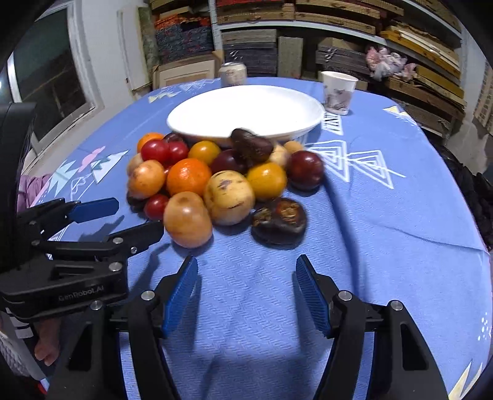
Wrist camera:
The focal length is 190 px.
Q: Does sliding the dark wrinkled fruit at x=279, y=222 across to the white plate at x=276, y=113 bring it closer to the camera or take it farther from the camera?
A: Farther
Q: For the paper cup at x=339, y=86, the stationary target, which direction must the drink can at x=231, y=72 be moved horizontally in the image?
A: Right
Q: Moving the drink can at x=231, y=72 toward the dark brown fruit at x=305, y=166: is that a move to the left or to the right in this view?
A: Right
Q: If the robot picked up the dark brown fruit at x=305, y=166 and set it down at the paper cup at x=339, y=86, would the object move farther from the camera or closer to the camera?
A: Farther
